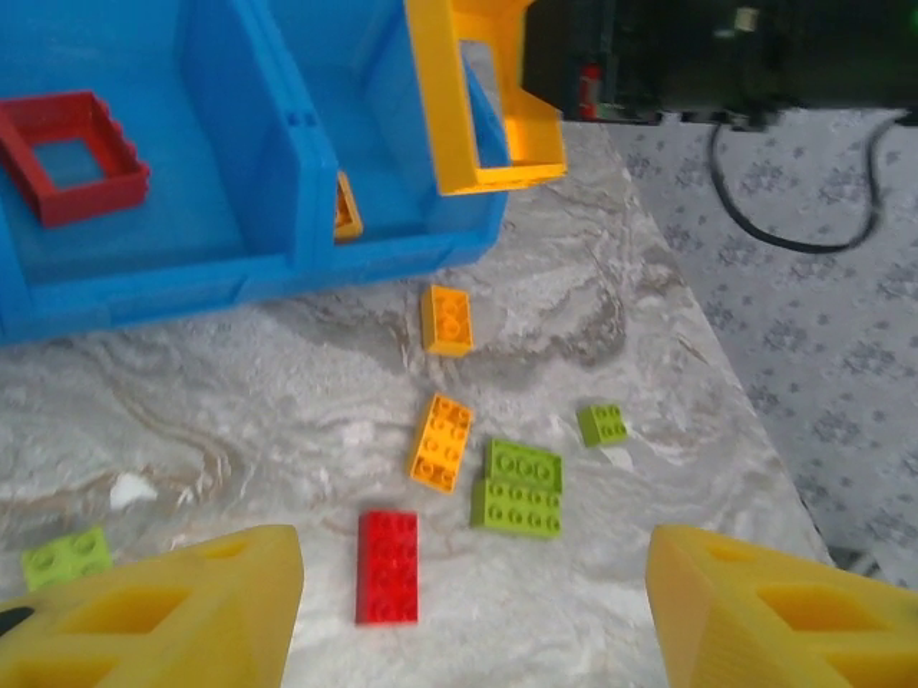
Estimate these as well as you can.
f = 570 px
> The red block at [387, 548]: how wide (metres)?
about 0.035 metres
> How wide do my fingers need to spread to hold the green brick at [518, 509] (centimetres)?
about 3.2 centimetres
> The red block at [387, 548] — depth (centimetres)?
about 33.2 centimetres
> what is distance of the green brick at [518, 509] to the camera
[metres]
about 0.390 metres
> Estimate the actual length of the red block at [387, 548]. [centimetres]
about 6.1 centimetres
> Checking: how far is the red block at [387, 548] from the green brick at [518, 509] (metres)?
about 0.101 metres
